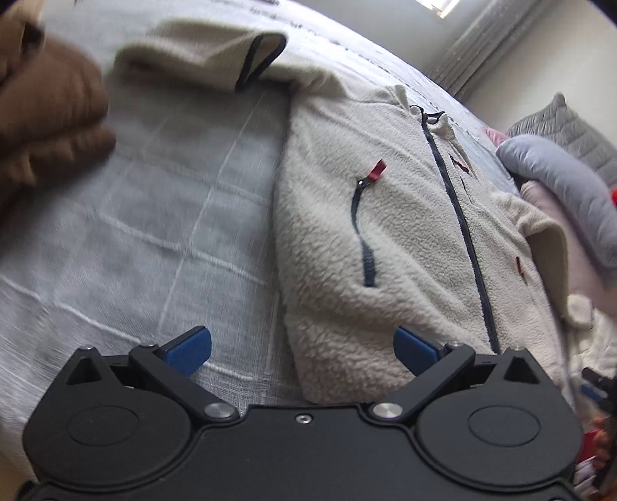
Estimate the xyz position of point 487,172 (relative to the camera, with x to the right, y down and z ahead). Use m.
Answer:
(0.544, -0.254, 0.674)

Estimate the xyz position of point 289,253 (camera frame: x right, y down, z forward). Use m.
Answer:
(-0.007, -0.004, 0.171)

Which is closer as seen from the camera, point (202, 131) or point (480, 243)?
point (202, 131)

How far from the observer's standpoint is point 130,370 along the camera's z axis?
0.079 meters

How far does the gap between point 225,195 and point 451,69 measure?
258.7cm

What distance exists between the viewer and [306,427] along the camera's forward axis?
0.181ft

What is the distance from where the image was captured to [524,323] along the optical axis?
302mm

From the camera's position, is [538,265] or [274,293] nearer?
[274,293]

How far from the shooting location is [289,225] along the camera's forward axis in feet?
0.598

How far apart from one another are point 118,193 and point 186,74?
164 millimetres

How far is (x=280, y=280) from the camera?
0.601ft

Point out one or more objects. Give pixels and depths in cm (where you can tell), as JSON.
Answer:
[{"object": "pale grey checked cover", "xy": [146, 215], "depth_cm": 16.1}, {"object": "brown garment", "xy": [42, 108]}, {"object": "cream fleece jacket", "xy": [405, 239], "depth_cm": 24.9}]

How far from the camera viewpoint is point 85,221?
0.137 metres

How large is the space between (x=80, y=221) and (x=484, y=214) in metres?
0.519

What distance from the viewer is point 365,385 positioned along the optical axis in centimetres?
13.8

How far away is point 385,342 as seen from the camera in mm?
150

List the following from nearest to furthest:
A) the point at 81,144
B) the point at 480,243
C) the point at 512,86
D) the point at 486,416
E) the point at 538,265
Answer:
the point at 486,416 < the point at 81,144 < the point at 480,243 < the point at 538,265 < the point at 512,86

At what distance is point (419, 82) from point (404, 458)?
128.3 centimetres
